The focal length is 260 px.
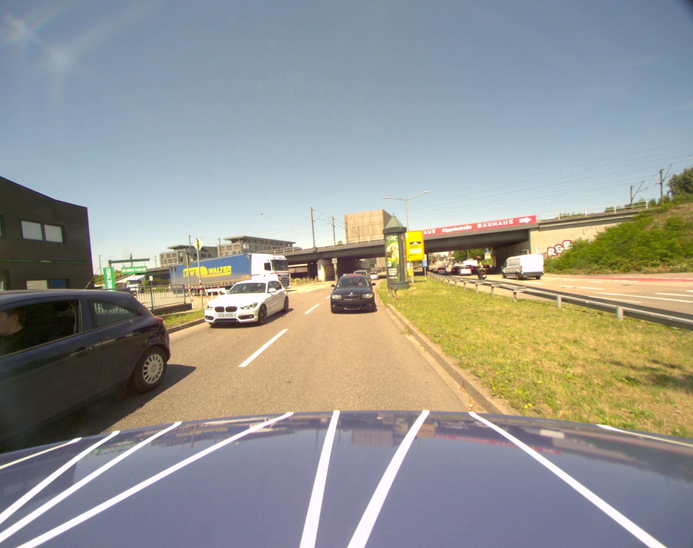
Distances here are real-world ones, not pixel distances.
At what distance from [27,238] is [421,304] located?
21948mm

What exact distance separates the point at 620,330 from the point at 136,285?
237 feet

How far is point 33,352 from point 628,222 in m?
43.5

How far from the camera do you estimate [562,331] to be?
6296mm

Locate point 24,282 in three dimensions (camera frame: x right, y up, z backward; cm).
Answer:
(-1787, -48, -1395)

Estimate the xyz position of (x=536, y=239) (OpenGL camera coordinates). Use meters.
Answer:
(25.82, 4.64, -37.10)

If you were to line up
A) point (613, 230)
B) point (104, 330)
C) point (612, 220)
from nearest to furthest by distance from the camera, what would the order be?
point (104, 330)
point (613, 230)
point (612, 220)

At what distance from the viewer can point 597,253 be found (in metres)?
28.8

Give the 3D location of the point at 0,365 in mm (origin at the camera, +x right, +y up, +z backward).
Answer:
(-3177, -835, -2286)

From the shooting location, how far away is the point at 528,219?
122ft

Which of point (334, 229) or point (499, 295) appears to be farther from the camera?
point (334, 229)

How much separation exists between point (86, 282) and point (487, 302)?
81.8 ft

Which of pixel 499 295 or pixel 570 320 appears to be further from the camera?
pixel 499 295

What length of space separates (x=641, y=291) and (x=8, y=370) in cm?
2285

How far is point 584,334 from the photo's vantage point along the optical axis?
5.99 meters

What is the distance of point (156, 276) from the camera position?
63.7 m

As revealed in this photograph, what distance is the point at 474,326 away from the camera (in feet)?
23.2

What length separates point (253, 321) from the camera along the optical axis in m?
7.73

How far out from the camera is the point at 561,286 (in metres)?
19.8

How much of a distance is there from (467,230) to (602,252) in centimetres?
1532

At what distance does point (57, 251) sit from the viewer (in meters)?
16.0

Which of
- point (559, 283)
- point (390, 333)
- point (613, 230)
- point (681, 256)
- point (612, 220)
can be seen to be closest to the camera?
point (390, 333)

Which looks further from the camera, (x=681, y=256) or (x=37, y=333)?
(x=681, y=256)
